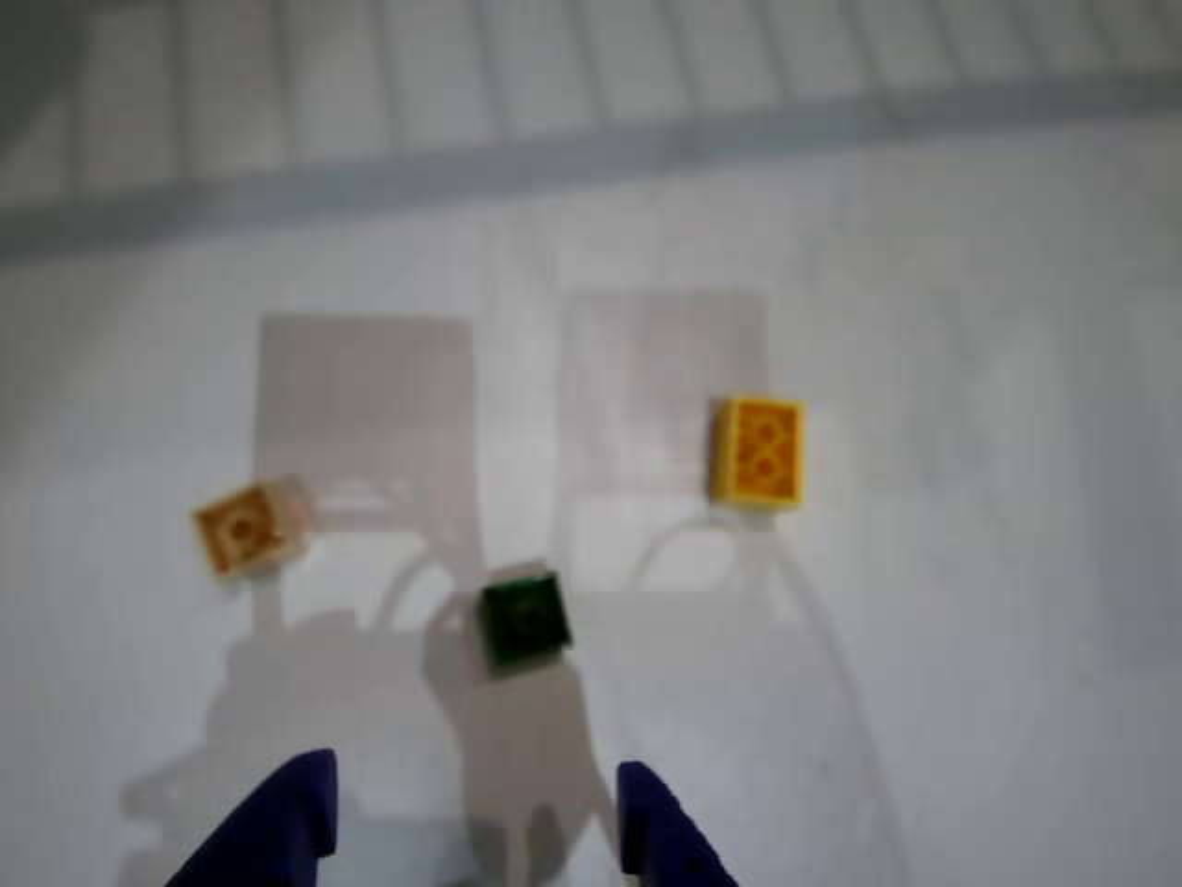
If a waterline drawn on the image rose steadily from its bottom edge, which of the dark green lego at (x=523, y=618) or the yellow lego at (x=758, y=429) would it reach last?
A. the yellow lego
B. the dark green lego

A

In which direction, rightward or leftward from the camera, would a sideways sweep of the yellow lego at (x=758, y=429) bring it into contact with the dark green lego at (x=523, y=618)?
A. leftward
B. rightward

A

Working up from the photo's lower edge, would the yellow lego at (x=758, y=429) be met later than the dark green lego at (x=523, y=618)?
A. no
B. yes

B

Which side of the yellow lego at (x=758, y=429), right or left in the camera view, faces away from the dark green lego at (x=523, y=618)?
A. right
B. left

A

